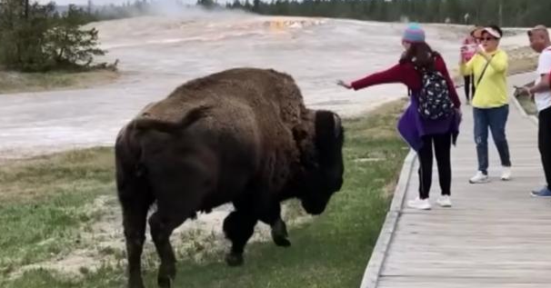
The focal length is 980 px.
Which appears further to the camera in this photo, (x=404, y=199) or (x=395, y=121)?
(x=395, y=121)

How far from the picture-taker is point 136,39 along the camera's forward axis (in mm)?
80462

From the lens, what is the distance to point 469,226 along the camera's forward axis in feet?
30.7

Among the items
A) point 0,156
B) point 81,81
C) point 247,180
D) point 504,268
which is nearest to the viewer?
point 504,268

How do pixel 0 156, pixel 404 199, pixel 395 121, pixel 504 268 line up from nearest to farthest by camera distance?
pixel 504 268
pixel 404 199
pixel 0 156
pixel 395 121

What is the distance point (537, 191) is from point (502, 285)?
4251 mm

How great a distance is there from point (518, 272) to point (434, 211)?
265 centimetres

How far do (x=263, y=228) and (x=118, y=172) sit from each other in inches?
149

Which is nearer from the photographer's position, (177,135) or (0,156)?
(177,135)

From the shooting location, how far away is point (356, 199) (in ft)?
42.4

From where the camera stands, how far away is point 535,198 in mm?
10923

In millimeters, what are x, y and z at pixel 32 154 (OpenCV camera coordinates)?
(-5035, 229, 20897)

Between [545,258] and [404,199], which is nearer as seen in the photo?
[545,258]

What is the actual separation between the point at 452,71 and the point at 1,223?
1465 inches

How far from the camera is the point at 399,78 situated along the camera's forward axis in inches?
378

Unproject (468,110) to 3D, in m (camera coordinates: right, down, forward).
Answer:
(4.97, -0.87, 24.90)

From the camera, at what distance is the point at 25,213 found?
13.3 metres

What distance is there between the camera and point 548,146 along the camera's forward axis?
1065 centimetres

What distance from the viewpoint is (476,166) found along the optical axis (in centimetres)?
1426

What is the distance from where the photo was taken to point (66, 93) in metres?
39.8

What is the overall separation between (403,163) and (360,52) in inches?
2055

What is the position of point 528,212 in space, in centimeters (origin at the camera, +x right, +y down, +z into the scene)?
(266, 72, 1009)

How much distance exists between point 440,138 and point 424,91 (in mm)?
569
